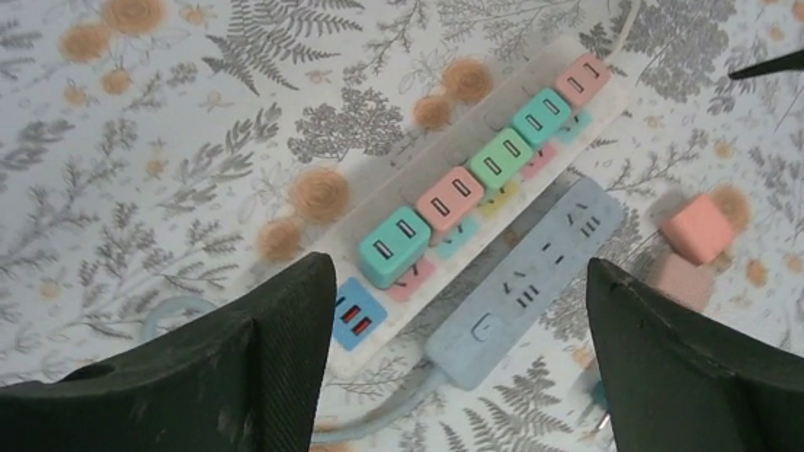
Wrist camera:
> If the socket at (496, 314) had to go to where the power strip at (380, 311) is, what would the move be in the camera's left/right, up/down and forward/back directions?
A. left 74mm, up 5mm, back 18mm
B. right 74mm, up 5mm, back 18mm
A. left 74mm, up 5mm, back 18mm
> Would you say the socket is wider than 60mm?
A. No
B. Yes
A. No
